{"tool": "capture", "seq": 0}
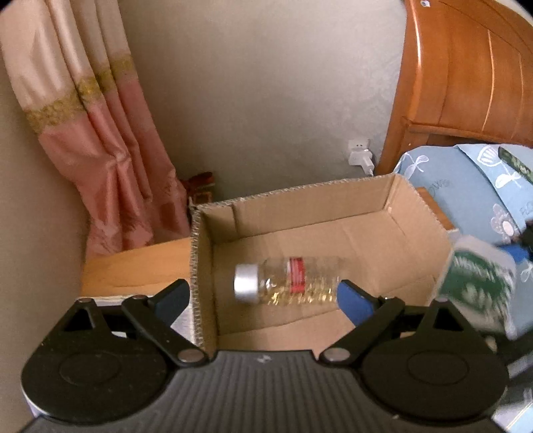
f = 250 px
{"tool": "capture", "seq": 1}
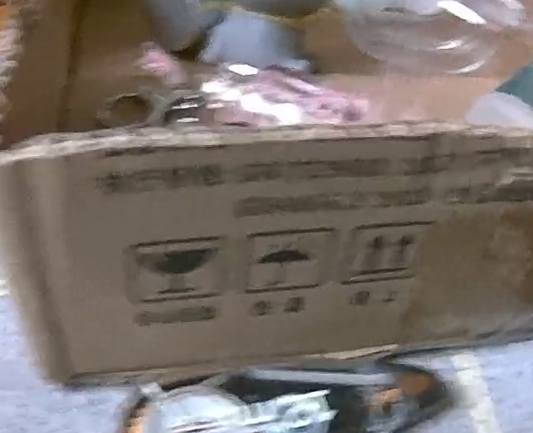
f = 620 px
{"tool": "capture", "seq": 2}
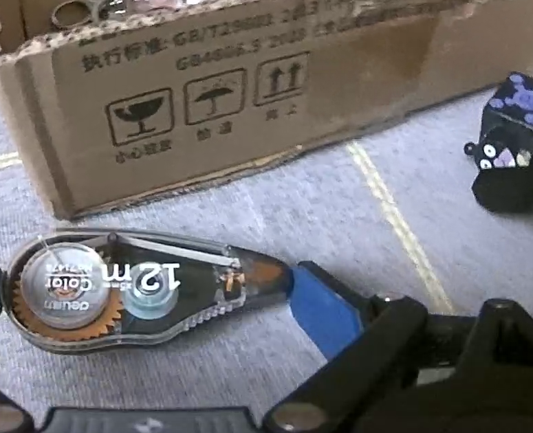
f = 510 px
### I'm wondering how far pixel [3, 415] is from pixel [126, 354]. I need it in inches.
Around 3.7 in.

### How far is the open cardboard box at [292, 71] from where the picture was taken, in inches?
Around 6.3 in.

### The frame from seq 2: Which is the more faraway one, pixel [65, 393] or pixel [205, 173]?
Pixel [205, 173].

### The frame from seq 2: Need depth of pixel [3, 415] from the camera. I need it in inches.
Around 2.3 in.

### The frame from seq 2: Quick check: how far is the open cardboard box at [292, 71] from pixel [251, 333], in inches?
Around 3.3 in.

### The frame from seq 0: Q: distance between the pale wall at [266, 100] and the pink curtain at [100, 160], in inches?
Around 19.6 in.

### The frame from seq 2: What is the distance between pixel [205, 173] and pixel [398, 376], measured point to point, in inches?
Around 4.6 in.

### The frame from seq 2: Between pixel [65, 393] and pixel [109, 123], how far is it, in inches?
Around 3.3 in.

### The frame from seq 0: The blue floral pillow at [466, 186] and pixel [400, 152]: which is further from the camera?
Pixel [400, 152].

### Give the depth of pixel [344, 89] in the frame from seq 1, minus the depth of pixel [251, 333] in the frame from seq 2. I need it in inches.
3.6 in.

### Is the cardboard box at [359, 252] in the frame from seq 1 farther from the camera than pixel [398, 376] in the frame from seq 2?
Yes.

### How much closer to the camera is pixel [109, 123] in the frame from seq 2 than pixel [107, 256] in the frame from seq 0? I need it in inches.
6.1 in.

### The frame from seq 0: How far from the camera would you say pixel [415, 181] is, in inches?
Around 23.0 in.

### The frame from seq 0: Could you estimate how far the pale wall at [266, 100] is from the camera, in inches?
Around 26.8 in.

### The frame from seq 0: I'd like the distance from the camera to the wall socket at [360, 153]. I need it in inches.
Around 32.5 in.

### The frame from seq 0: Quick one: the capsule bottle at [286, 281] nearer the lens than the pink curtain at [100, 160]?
Yes.

